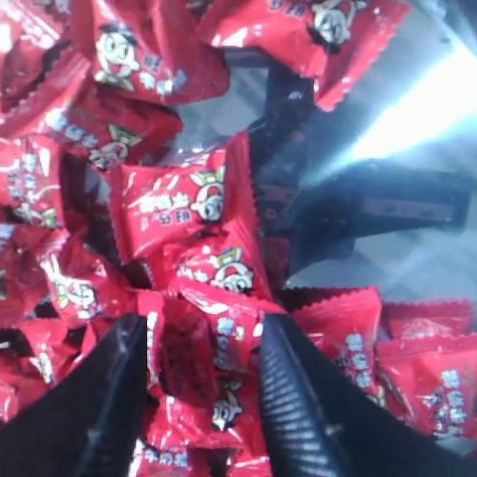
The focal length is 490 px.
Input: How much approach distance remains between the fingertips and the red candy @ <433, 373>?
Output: 0.5 in or so.
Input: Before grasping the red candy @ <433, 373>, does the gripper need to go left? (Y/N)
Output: N.
